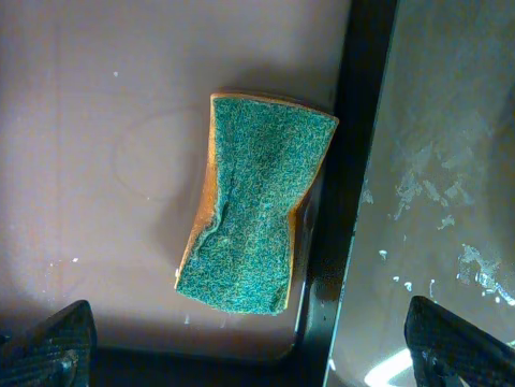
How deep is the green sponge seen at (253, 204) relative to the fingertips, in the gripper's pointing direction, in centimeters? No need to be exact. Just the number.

6

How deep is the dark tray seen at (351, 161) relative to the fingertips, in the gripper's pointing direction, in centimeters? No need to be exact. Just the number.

7

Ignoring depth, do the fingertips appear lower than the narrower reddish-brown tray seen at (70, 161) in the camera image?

yes

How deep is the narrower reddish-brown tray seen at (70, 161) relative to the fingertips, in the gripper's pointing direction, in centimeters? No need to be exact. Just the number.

9

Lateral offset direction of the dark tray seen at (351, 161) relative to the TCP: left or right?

right

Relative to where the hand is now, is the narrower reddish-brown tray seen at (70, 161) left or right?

left

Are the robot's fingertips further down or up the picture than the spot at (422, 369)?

up

